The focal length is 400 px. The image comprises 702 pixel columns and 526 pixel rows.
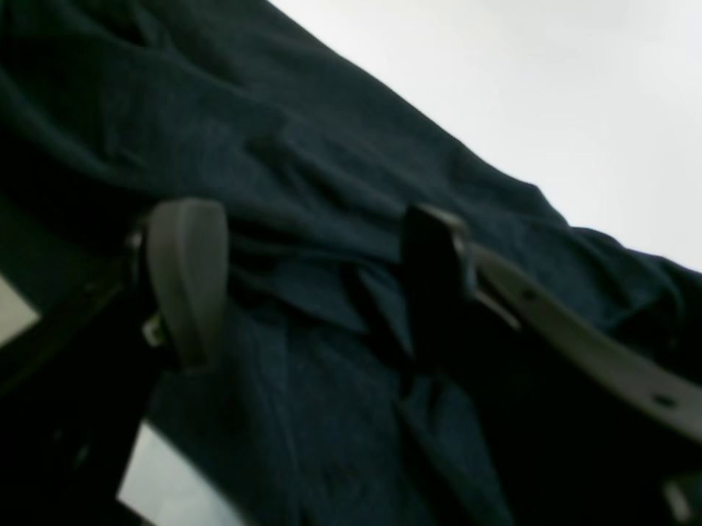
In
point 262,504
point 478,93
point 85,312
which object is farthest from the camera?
point 478,93

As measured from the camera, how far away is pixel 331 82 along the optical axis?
17.2 centimetres

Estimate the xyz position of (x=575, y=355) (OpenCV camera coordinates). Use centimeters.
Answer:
(3.3, 1.4, 6.3)

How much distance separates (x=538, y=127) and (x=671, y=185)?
0.248 feet

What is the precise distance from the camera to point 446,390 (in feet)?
0.50

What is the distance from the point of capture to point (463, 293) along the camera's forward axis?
8.2cm

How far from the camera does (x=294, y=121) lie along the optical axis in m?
0.16

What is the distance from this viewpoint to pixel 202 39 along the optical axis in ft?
0.54

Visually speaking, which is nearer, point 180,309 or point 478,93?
point 180,309

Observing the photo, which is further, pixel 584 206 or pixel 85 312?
pixel 584 206

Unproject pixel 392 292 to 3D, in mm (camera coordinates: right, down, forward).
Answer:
(15, 11, 153)

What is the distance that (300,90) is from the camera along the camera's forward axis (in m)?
0.17

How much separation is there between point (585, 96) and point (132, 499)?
0.28 metres

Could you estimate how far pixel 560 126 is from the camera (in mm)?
211

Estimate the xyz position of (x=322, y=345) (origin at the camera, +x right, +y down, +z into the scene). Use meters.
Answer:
(-0.011, 0.031, 0.149)

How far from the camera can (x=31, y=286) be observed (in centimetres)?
13.5

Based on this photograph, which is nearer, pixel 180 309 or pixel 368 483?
pixel 180 309

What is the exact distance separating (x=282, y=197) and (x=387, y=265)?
0.05 meters

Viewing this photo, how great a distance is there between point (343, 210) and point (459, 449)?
97 mm

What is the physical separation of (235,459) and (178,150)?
0.11m

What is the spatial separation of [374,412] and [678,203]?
0.19 meters

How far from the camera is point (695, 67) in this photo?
9.31 inches

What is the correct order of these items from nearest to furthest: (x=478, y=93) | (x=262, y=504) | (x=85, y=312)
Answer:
(x=85, y=312), (x=262, y=504), (x=478, y=93)
